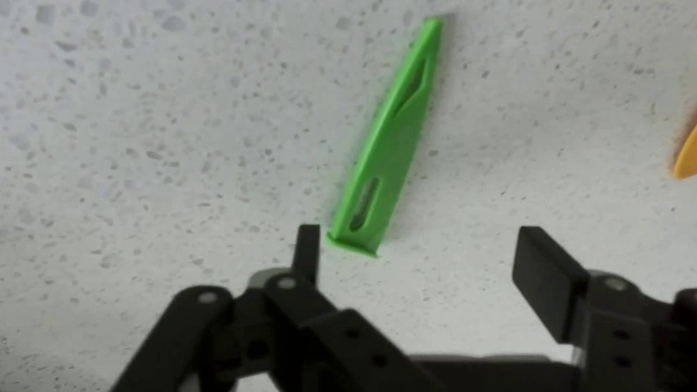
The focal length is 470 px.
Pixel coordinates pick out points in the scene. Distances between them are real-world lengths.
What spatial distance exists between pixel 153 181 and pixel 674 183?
11.22 inches

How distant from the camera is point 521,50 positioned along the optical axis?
166mm

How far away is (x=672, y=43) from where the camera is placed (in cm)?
19.6

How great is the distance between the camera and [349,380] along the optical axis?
3.27 inches

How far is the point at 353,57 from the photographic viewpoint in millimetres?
141

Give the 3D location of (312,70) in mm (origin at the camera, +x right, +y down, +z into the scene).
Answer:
(-11, -37, 139)

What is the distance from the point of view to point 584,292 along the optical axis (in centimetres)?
12.8

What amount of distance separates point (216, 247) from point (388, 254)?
80 mm

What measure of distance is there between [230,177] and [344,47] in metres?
0.055

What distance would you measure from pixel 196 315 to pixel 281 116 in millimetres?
67

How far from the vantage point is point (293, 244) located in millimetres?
187

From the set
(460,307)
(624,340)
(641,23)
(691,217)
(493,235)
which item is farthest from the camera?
(691,217)

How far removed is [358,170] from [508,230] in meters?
0.110

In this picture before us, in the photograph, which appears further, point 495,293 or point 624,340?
point 495,293

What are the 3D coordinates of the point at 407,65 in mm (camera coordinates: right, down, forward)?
(18, -41, 148)

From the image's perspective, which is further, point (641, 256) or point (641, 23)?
point (641, 256)

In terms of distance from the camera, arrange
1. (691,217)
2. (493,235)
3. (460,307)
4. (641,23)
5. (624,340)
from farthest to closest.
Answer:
(691,217) > (460,307) > (493,235) > (641,23) > (624,340)

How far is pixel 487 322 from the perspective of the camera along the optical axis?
30.8 centimetres

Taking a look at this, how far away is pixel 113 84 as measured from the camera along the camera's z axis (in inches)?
4.70

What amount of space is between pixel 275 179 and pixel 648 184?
0.723 feet

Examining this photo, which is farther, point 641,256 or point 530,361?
point 641,256

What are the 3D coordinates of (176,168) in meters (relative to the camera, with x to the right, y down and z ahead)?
(-0.053, -0.008, 0.143)

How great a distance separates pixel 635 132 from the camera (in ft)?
0.751
